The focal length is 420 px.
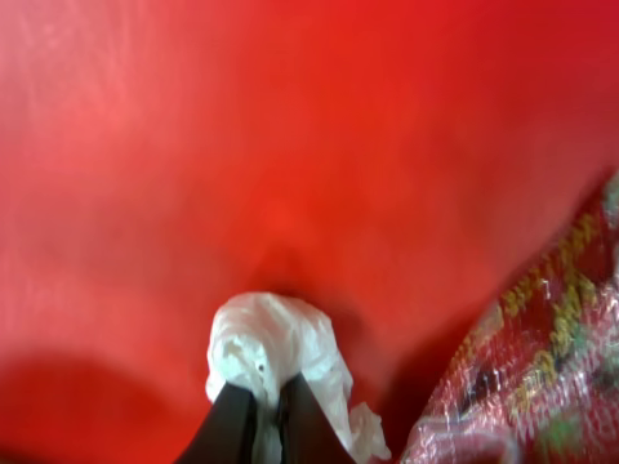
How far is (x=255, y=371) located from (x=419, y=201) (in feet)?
0.184

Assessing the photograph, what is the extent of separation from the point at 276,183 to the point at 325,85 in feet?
0.084

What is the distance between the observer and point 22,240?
104 mm

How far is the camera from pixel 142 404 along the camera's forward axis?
0.381 ft

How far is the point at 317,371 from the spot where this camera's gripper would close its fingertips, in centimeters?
1.2

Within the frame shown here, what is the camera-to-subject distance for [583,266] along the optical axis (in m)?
0.102

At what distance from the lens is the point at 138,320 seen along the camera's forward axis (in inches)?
4.32

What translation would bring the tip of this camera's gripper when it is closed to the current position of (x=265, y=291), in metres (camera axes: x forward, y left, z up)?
(0.015, 0.001, 0.019)

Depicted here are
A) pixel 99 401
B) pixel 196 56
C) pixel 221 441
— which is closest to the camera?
pixel 221 441

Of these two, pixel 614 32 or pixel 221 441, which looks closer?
pixel 221 441

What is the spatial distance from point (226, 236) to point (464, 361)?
0.066m

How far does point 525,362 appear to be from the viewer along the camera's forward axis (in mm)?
104

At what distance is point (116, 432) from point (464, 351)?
0.100m

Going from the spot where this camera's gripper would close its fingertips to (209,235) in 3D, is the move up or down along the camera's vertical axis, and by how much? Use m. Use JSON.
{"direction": "up", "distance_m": 0.034}

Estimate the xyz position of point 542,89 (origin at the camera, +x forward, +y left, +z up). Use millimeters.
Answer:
(99, -52, 32)

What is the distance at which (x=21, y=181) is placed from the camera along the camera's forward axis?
100mm

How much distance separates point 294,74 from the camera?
3.81 inches

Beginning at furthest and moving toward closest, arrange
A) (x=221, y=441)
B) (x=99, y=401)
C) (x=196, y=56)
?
(x=99, y=401), (x=196, y=56), (x=221, y=441)

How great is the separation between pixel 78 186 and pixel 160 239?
25 mm

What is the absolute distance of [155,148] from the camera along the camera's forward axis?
9.9 cm

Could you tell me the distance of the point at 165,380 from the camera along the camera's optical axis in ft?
0.375

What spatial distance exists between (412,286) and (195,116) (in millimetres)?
68

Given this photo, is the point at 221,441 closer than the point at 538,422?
Yes

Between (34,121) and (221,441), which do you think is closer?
(221,441)

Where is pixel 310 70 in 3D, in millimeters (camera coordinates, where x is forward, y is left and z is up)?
(97, 0, 37)

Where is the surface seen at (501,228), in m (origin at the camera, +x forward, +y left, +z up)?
(0.107, -0.046, 0.001)

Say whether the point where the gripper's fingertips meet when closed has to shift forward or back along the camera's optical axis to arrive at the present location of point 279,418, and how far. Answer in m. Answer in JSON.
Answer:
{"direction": "back", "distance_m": 0.018}
